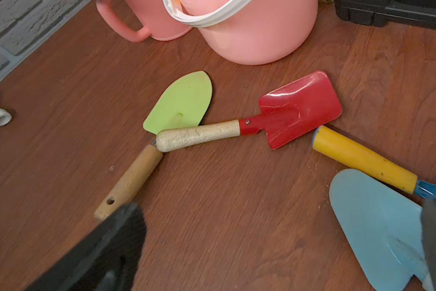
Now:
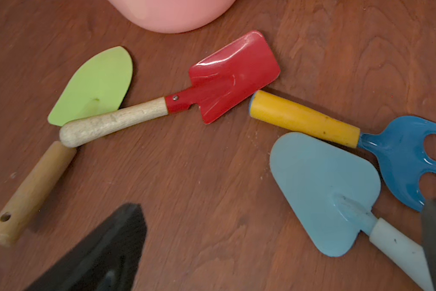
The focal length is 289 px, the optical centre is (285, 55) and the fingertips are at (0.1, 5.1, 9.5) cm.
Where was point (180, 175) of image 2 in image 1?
[246, 192]
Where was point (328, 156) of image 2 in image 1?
[384, 197]
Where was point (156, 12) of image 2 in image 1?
[236, 45]
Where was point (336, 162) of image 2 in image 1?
[392, 204]
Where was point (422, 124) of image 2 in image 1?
out of view
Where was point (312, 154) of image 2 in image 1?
[369, 193]
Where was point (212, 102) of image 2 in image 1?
[278, 130]
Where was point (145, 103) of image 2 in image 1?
[222, 123]
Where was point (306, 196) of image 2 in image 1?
[361, 231]
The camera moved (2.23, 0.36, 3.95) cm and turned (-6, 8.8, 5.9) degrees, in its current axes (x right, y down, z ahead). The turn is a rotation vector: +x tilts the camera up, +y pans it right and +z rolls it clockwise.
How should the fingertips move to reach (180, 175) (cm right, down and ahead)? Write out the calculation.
Match in image 1: (246, 192)
Lens distortion: small
With the camera's turn undone = (246, 192) rotated by (6, -8.8, -5.9) degrees = (215, 165)
Parallax in x = 215 − 180 = 35 px
Pixels from centre = 215 − 285 = -70 px
Depth = (focal length × move right − pixels from centre × move ahead) ÷ parallax = (289 × 2.23 − (-70) × 3.95) ÷ 35 = (644.47 − (-276.5)) ÷ 35 = 920.97 ÷ 35 = 26.3 cm
Right of the camera ≈ -9.6 cm
Down from the camera ≈ 10.2 cm
From the fingertips = (right, down, depth) − fingertips = (-9.6, 10.2, 26.3) − (0.1, 5.1, 9.5) = (-9.7, 5.1, 16.8) cm
Is that point where the fingertips would close? no
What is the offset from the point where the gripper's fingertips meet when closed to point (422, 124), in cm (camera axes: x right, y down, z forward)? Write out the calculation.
Match in image 1: out of view, so can't triangulate
Depth ≈ 25.7 cm
Right of the camera ≈ 12.2 cm
Down from the camera ≈ 5.7 cm
From the fingertips = (right, down, depth) − fingertips = (12.2, 5.7, 25.7) − (0.1, 5.1, 9.5) = (12.1, 0.6, 16.2) cm
Is that point where the fingertips would close? no
